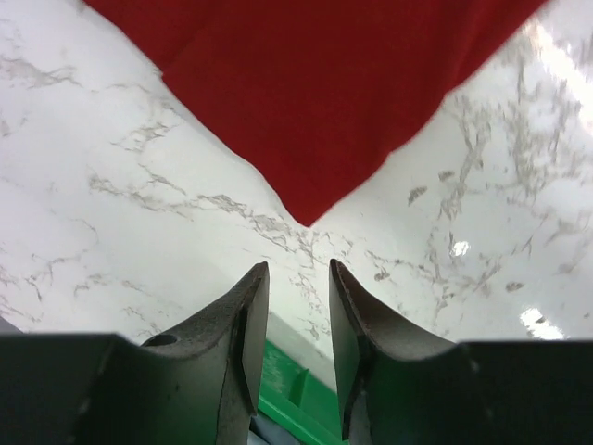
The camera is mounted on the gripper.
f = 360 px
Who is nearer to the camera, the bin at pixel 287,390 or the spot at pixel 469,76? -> spot at pixel 469,76
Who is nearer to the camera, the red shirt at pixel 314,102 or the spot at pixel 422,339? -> spot at pixel 422,339
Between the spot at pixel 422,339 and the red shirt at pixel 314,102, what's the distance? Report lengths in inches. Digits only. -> 6.4
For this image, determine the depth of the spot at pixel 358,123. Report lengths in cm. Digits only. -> 20.4
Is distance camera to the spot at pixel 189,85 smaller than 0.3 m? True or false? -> true
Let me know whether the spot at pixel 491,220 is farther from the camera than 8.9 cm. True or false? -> true
